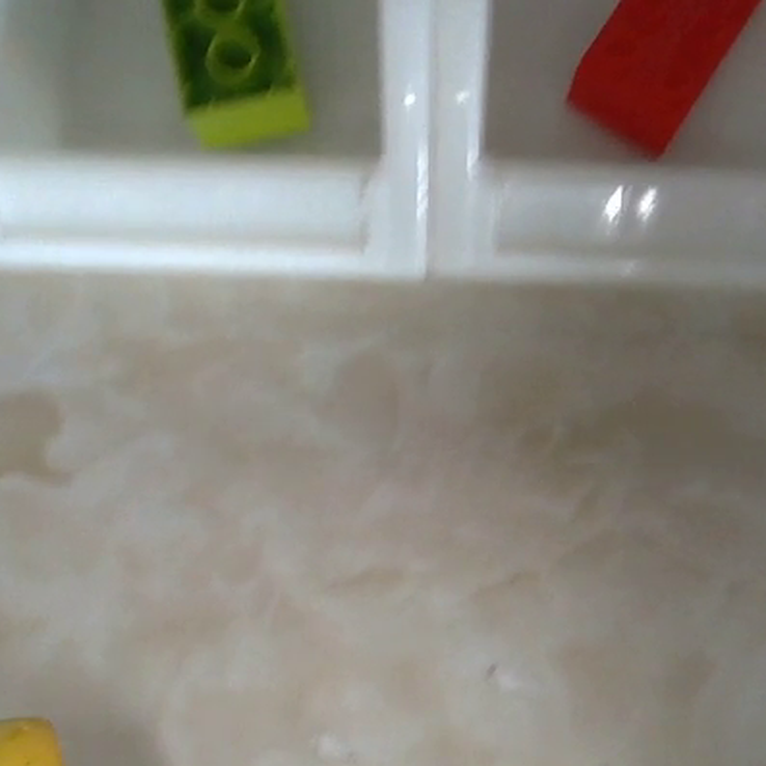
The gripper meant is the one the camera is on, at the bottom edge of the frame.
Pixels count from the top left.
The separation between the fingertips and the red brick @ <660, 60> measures 18.3 cm.
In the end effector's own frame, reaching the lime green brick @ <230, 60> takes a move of 5.4 cm to the left, 8.4 cm up and 16.2 cm forward.
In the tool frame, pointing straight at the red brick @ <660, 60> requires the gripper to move up.
